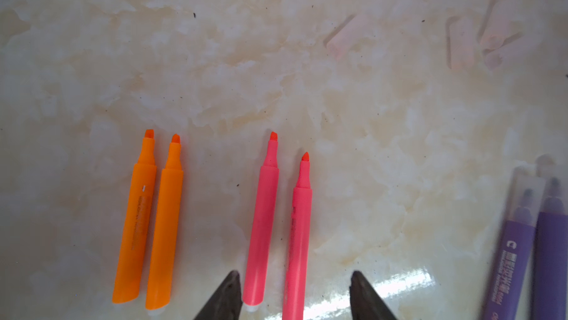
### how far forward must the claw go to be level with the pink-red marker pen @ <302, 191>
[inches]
2.9 inches

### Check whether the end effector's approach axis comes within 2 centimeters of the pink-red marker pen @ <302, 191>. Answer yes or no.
yes

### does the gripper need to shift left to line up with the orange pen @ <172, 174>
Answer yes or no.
yes

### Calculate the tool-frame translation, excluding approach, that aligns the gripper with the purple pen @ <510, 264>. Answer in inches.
right 6.5 inches / down 1.9 inches

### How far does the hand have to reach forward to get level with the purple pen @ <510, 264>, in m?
0.046 meters

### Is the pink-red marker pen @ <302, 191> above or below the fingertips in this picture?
above

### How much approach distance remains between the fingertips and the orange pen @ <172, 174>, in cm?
8.0 centimeters

